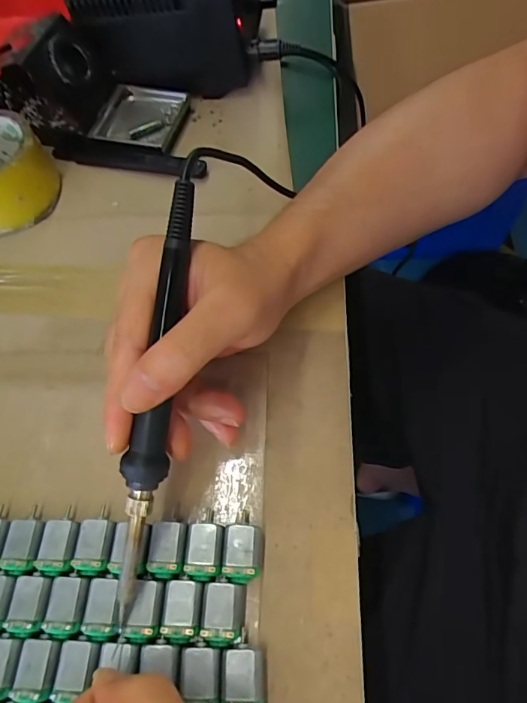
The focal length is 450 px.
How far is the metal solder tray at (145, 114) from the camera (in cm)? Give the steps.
Edges: (101, 111), (182, 127)
Physical size across the line of sight ≈ 7.1 cm
Size in the image = √((182 - 101)² + (127 - 111)²) = 83 px
Depth = focal length · physical size / size in the image = 450 · 7.1 / 83 = 38.5 cm
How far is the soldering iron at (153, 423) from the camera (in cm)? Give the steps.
Edges: (176, 183), (127, 618)
Physical size across the line of sight ≈ 20.7 cm
Size in the image = √((176 - 127)² + (618 - 183)²) = 438 px
Depth = focal length · physical size / size in the image = 450 · 20.7 / 438 = 21.3 cm
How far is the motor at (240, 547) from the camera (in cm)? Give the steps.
Edges: (246, 511), (241, 583)
Physical size across the line of sight ≈ 3.8 cm
Size in the image = √((246 - 241)² + (583 - 511)²) = 72 px
Depth = focal length · physical size / size in the image = 450 · 3.8 / 72 = 23.8 cm
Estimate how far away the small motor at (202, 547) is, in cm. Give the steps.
Edges: (206, 520), (200, 581)
Physical size across the line of sight ≈ 3.2 cm
Size in the image = √((206 - 200)² + (581 - 520)²) = 61 px
Depth = focal length · physical size / size in the image = 450 · 3.2 / 61 = 23.6 cm
